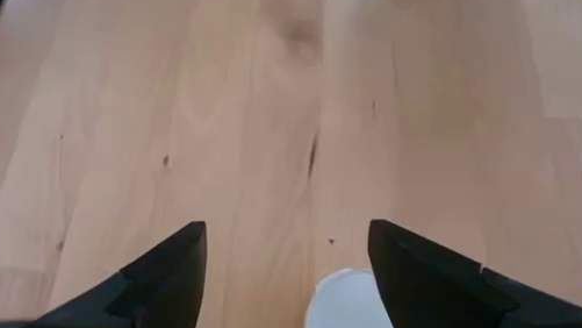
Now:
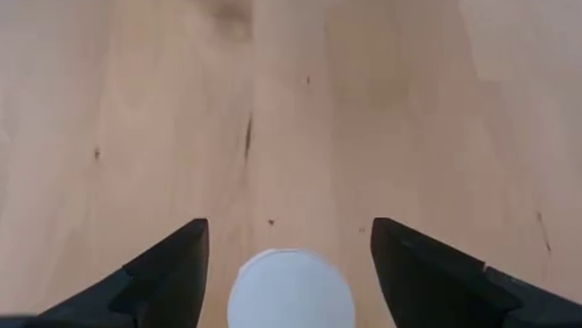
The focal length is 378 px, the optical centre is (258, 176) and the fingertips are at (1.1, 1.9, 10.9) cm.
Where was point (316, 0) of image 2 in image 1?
[386, 28]
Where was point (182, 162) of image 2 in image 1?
[247, 174]
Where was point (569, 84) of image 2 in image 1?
out of view
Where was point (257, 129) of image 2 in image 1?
[321, 149]
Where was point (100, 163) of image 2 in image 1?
[168, 169]
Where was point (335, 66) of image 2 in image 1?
[401, 94]
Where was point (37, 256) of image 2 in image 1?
[105, 253]
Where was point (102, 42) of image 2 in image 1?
[176, 54]
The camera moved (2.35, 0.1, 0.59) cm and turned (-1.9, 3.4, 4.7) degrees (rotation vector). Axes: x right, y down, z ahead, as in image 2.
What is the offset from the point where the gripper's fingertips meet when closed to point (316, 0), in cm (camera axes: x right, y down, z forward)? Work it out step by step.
In image 1: (386, 28)
Lens distortion: small
With the camera's turn undone = (386, 28) rotated by (1.9, -3.4, -4.7) degrees = (350, 7)
Shift in x = 350 − 316 = 34 px
Pixels from centre = 350 − 258 = 92 px
Depth = (focal length × move right − pixels from centre × move ahead) ÷ shift = (378 × 2.35 − 92 × 0.59) ÷ 34 = (888.3 − 54.28) ÷ 34 = 834.02 ÷ 34 = 24.5 cm
Right of the camera = (x − centre x) × depth ÷ focal length = (316 − 258) × 24.5 ÷ 378 = 3.8 cm
Down from the camera = (y − centre y) × depth ÷ focal length = (0 − 176) × 24.5 ÷ 378 = -11.4 cm
Offset = (right, down, depth) − fingertips = (3.8, -11.4, 24.5) − (1.1, 1.9, 10.9) = (2.7, -13.3, 13.6) cm
Between the fingers? no
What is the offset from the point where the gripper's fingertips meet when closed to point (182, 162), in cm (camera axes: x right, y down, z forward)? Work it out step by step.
In image 1: (247, 174)
Lens distortion: small
With the camera's turn undone = (247, 174) rotated by (1.9, -3.4, -4.7) degrees = (224, 163)
Shift in x = 224 − 182 = 42 px
Pixels from centre = 224 − 258 = -34 px
Depth = (focal length × move right − pixels from centre × move ahead) ÷ shift = (378 × 2.35 − (-34) × 0.59) ÷ 42 = (888.3 − (-20.06)) ÷ 42 = 908.36 ÷ 42 = 21.6 cm
Right of the camera = (x − centre x) × depth ÷ focal length = (182 − 258) × 21.6 ÷ 378 = -4.3 cm
Down from the camera = (y − centre y) × depth ÷ focal length = (162 − 176) × 21.6 ÷ 378 = -0.8 cm
Offset = (right, down, depth) − fingertips = (-4.3, -0.8, 21.6) − (1.1, 1.9, 10.9) = (-5.4, -2.7, 10.7) cm
Between the fingers? no
